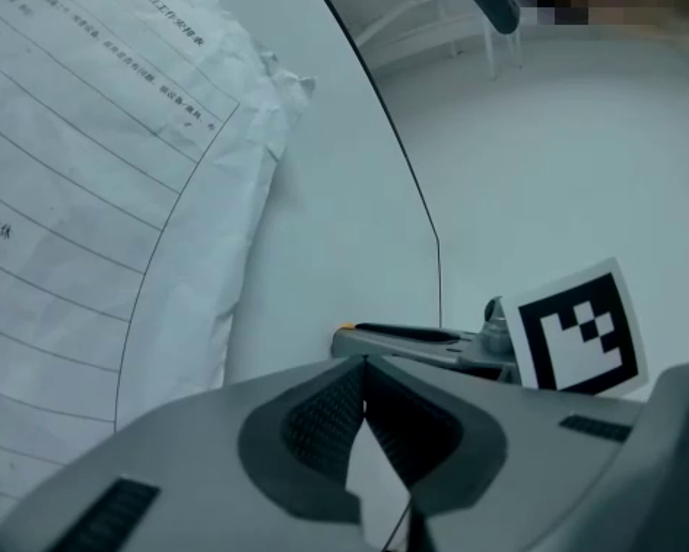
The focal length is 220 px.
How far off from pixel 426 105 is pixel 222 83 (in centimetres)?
178.3

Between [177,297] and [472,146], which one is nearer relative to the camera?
[177,297]

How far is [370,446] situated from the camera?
0.23 meters

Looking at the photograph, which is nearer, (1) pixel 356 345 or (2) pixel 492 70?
(1) pixel 356 345

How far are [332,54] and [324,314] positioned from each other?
30.0 centimetres

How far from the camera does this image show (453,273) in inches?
36.98

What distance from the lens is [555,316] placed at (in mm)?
72

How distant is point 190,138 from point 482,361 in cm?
16.7

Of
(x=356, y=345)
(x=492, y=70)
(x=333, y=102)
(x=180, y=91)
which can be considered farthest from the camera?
(x=492, y=70)

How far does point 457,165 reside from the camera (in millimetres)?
1044

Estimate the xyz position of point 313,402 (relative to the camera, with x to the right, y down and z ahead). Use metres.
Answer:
(-0.011, 0.043, 0.071)

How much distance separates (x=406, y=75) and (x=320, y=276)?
2.31 metres

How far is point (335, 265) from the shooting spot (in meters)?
0.19

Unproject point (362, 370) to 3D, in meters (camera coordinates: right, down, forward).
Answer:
(0.009, 0.047, 0.106)

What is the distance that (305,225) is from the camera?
158mm

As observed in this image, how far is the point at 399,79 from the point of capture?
150.6cm

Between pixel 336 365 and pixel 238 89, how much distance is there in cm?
15.0

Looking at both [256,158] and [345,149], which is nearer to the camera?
[256,158]

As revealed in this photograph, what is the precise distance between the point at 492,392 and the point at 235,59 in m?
0.20

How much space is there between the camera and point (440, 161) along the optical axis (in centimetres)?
110.9

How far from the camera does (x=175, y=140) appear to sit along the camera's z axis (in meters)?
0.07

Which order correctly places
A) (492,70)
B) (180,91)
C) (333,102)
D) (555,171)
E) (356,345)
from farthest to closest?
(492,70) → (555,171) → (333,102) → (356,345) → (180,91)

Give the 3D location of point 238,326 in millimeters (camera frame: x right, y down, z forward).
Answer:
(-54, 27, 109)
